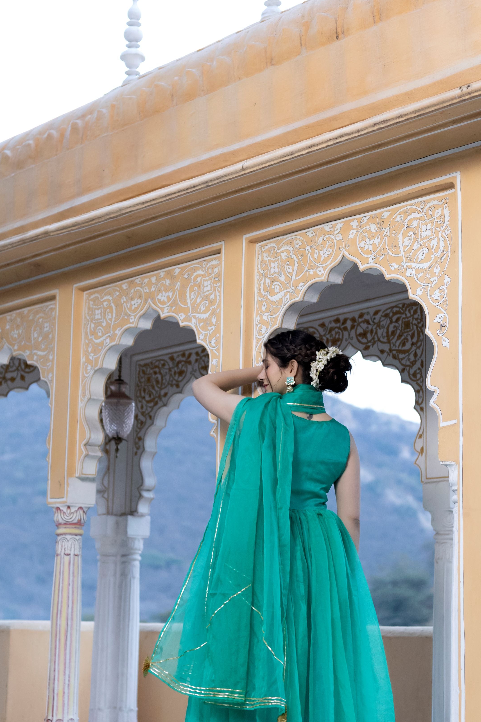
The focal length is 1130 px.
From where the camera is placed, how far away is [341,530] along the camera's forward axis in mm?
4020

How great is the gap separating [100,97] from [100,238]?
777 mm

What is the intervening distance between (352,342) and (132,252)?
4.94ft

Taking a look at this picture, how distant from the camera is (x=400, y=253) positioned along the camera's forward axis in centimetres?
405

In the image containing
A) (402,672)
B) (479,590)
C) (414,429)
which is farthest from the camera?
(414,429)

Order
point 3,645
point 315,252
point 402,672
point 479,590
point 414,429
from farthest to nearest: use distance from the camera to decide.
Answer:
point 414,429
point 3,645
point 402,672
point 315,252
point 479,590

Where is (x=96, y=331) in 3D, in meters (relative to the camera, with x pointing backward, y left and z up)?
(-5.27, 0.67, 0.14)

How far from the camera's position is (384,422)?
1373 inches

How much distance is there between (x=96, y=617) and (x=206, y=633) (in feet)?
10.6

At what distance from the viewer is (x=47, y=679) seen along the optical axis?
6377 mm

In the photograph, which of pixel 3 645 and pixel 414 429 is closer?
pixel 3 645

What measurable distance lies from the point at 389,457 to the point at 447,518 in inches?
1150

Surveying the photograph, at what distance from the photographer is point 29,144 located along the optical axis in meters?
5.64

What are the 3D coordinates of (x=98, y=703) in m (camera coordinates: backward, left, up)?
(-6.69, 0.85, -2.04)

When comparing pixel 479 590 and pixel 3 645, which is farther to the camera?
pixel 3 645

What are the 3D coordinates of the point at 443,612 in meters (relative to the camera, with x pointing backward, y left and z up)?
(-5.19, -0.93, -1.16)

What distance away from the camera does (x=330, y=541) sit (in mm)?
3966

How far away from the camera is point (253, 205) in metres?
4.54

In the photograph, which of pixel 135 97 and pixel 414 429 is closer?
pixel 135 97

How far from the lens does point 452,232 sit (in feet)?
12.7

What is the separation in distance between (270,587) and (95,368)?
1804 mm

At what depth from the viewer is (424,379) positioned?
587cm

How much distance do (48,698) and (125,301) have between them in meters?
1.85
